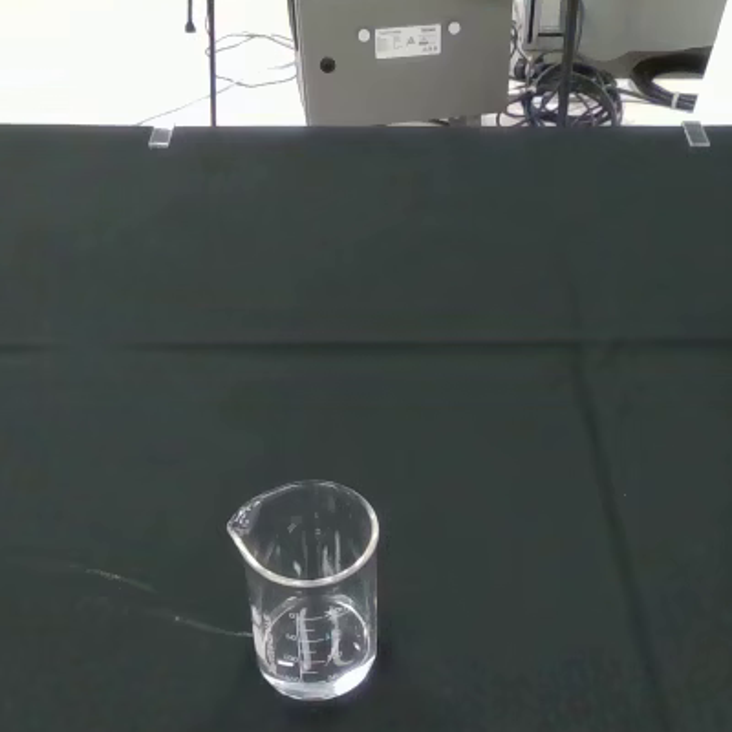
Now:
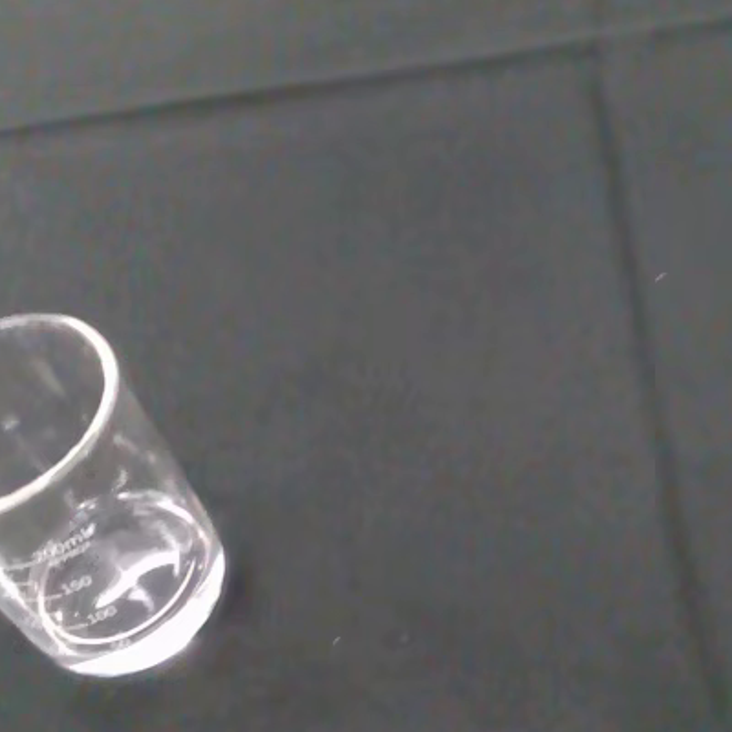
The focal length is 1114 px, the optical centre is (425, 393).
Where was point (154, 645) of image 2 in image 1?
[342, 684]
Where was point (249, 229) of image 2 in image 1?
[361, 433]
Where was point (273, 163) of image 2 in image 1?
[371, 391]
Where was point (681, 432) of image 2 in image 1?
[641, 588]
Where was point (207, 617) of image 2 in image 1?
[368, 671]
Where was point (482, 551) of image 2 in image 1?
[530, 644]
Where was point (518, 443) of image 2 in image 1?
[547, 585]
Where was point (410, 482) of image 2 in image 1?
[483, 601]
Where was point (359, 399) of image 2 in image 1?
[446, 549]
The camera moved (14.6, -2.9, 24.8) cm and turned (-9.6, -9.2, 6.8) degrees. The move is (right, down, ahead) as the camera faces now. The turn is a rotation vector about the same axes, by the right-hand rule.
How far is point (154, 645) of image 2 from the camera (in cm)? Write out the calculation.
In image 1: (342, 684)
Lens distortion: small
With the camera's turn undone = (342, 684) rotated by (9.6, 9.2, -6.8) degrees = (544, 489)
Parallax in x = 544 - 154 = 390 px
Pixels from centre = 544 - 425 = 119 px
Depth = (focal length * move right - pixels from centre * move ahead) / parallax = (1114 * 14.6 - 119 * 24.8) / 390 = (16264.4 - 2951.2) / 390 = 13313.2 / 390 = 34.1 cm
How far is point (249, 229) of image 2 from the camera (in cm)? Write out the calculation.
In image 1: (361, 433)
Lens distortion: small
With the camera's turn undone = (361, 433) rotated by (9.6, 9.2, -6.8) degrees = (535, 242)
Parallax in x = 535 - 249 = 286 px
Pixels from centre = 535 - 425 = 110 px
Depth = (focal length * move right - pixels from centre * move ahead) / parallax = (1114 * 14.6 - 110 * 24.8) / 286 = (16264.4 - 2728) / 286 = 13536.4 / 286 = 47.3 cm
